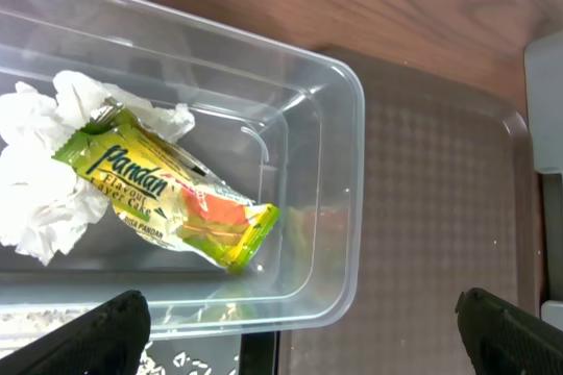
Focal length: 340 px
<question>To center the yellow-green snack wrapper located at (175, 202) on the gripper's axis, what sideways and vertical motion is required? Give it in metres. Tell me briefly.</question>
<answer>Go 0.08m left and 0.03m down.</answer>
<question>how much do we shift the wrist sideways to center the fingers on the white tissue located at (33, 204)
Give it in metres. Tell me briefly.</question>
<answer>For the white tissue located at (33, 204): 0.14m left.</answer>
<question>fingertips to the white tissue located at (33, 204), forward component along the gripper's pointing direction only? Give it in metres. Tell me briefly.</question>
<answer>0.08m along the approach axis.</answer>
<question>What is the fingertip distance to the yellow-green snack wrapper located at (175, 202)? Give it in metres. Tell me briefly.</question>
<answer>approx 0.14m</answer>
